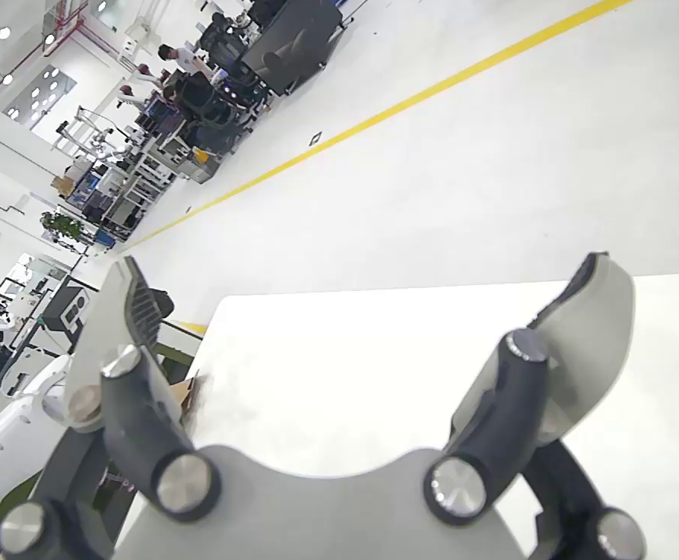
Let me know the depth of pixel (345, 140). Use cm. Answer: 240.7 cm.
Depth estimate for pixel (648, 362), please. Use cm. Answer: 28.3 cm.
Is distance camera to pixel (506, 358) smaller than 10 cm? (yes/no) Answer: Yes.
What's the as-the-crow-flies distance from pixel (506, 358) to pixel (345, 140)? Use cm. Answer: 252.9 cm.
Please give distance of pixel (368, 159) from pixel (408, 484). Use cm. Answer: 215.7 cm.
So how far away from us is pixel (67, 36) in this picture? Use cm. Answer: 612.4 cm.
